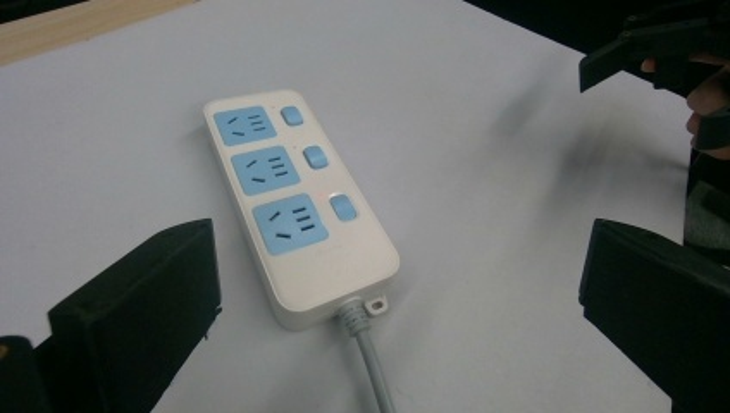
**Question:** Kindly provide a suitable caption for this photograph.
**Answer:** A white and blue power strip rests on a pale surface between dark gripper jaws.

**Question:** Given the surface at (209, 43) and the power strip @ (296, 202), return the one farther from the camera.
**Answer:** the surface at (209, 43)

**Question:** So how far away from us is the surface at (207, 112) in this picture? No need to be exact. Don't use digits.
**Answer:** ten inches

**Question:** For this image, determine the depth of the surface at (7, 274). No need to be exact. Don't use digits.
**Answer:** eight inches

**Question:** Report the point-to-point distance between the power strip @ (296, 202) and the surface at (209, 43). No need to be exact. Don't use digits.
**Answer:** nine inches

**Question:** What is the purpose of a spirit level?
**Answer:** A spirit level is used to check whether a surface is perfectly horizontal or vertical.

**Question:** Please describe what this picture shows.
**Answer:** A white power strip with three light blue socket panels and three matching switches lies on a pale surface, with dark gripper jaws visible at the left and right edges.

